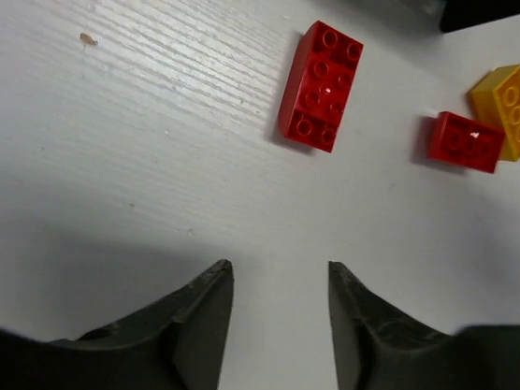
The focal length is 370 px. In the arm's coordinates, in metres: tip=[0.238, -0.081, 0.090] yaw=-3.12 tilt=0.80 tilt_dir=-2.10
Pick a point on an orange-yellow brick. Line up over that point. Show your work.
Orange-yellow brick: pixel (501, 100)
Going straight down, the gripper lands at: (221, 229)
Error right in the image ≈ 0.201 m
Error up in the image ≈ 0.079 m
Image right, in the arm's axes = (cos(yaw), sin(yaw)) = (cos(-3.12), sin(-3.12)) = (-1.000, -0.022)
Image up, in the arm's axes = (-sin(yaw), cos(yaw)) = (0.022, -1.000)
Move = error right · image right + error up · image up = 0.201 · (-1.000, -0.022) + 0.079 · (0.022, -1.000) = (-0.199, -0.083) m
New position = tip + move = (0.238, -0.081) + (-0.199, -0.083) = (0.039, -0.164) m
Distance to move = √((-0.199)² + (-0.083)²) = 0.216 m
Lined up to begin with (within 0.02 m)? 0.216 ≥ 0.02, so no
